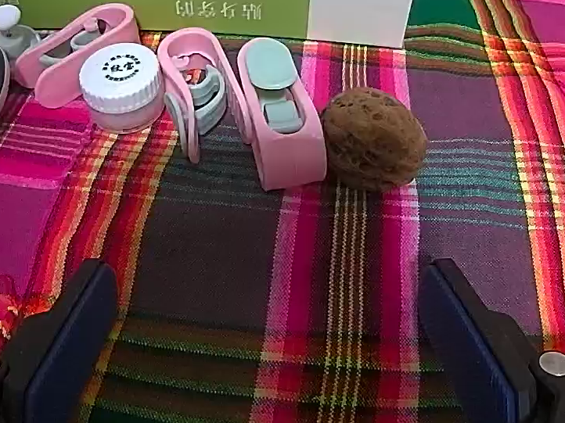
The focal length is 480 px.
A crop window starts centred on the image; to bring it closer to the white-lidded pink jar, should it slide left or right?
left
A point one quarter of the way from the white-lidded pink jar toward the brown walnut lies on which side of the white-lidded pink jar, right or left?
right
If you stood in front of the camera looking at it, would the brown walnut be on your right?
no
